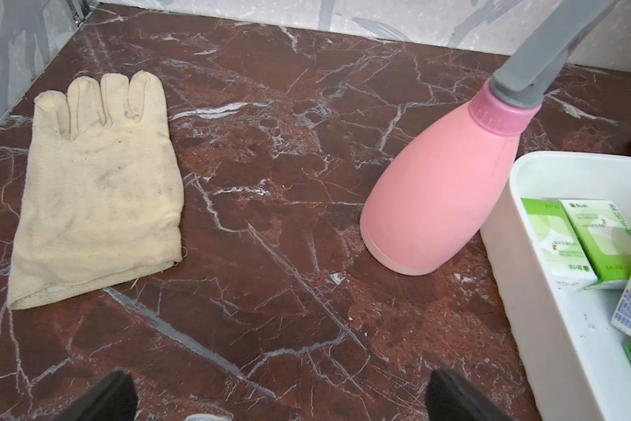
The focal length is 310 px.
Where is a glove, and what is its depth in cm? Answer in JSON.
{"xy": [103, 196], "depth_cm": 28.5}
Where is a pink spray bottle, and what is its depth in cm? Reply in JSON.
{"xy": [433, 198], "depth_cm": 20.4}
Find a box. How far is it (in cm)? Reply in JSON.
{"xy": [564, 255], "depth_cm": 25.1}
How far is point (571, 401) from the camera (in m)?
0.187
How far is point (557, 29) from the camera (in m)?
0.134
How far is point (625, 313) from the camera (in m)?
0.244
